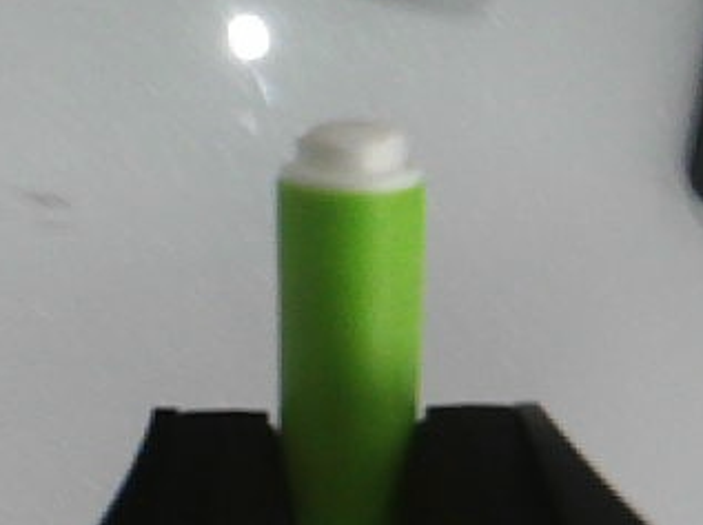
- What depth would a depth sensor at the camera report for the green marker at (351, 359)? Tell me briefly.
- Estimated at 4.0 inches.
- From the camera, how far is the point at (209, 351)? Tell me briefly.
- Approximately 10.3 inches.
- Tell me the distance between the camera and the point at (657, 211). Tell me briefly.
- That's 10.6 inches.
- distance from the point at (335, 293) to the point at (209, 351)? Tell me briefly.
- It's about 6.5 inches.
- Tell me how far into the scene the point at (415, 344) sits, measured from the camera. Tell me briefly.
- About 4.2 inches from the camera.
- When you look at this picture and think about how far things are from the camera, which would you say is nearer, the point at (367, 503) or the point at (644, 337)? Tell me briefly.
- That would be the point at (367, 503).
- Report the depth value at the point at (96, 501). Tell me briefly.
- The depth is 9.9 inches.
